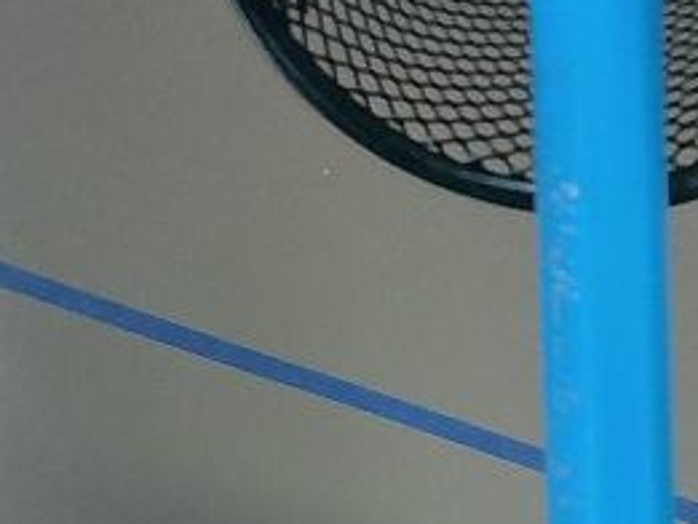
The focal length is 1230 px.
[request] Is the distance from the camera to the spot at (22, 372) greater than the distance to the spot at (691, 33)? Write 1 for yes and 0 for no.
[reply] 1
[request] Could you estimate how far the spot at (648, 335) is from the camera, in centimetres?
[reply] 12.1
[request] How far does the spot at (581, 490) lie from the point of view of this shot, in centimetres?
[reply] 12.5
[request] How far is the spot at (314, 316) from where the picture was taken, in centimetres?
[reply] 35.1
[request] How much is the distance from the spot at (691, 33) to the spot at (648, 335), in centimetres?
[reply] 8.8
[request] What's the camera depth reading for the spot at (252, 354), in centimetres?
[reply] 36.7
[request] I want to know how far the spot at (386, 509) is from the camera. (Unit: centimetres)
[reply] 40.0
